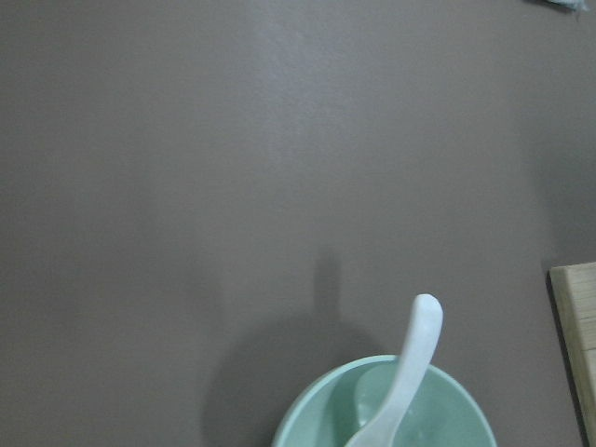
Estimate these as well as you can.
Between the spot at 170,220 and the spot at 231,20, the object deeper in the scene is the spot at 231,20.
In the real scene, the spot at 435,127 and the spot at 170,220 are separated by 0.216 m, point to point.
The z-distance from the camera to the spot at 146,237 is 0.264 m.
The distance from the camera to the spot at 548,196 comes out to 0.364 m.
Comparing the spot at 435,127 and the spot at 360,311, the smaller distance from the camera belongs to the spot at 360,311.
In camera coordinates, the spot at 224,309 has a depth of 0.269 m.
